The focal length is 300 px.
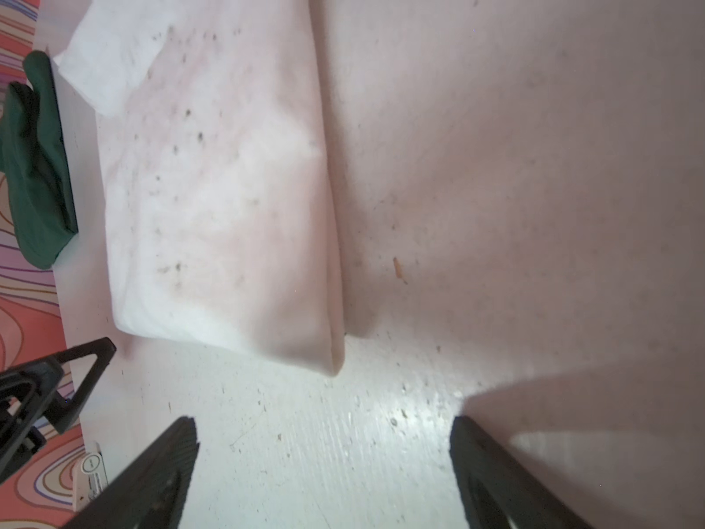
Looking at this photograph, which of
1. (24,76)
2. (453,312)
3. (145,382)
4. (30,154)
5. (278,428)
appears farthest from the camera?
(24,76)

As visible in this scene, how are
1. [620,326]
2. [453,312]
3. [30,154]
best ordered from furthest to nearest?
[30,154]
[453,312]
[620,326]

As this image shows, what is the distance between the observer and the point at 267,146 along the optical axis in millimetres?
103

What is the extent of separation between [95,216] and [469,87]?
39.7 centimetres

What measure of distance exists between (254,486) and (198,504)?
98 mm

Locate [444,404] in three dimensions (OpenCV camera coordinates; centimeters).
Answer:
(3.0, 4.3, 10.2)

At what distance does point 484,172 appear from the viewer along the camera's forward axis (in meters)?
0.088

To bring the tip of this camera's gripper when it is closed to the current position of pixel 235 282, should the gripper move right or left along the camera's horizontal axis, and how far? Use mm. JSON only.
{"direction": "left", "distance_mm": 35}

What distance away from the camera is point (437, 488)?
0.353 ft

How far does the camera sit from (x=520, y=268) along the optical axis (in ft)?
0.282

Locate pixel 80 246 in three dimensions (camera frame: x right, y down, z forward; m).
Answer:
(-0.365, -0.023, 0.359)

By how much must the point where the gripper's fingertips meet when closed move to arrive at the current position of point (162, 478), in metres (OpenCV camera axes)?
(-0.036, 0.000, -0.024)

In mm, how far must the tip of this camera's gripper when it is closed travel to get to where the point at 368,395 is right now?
31

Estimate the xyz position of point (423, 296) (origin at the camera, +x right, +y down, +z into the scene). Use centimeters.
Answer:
(2.3, 1.0, 10.2)

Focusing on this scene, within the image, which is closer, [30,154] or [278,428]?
[278,428]

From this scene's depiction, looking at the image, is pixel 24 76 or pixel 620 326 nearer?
pixel 620 326

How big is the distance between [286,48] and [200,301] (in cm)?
9.7

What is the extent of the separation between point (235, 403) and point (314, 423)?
0.223 ft

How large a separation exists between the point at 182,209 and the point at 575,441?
15.5 cm

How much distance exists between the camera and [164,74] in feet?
0.444

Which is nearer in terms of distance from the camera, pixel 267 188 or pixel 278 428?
pixel 267 188

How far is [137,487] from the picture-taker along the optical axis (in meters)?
0.061

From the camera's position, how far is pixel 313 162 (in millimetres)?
102

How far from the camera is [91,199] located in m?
0.308

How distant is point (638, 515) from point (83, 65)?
305mm

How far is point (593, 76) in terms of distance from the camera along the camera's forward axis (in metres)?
0.074

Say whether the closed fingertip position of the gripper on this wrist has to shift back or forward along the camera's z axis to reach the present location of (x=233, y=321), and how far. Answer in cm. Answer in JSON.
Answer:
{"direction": "forward", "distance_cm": 2.0}
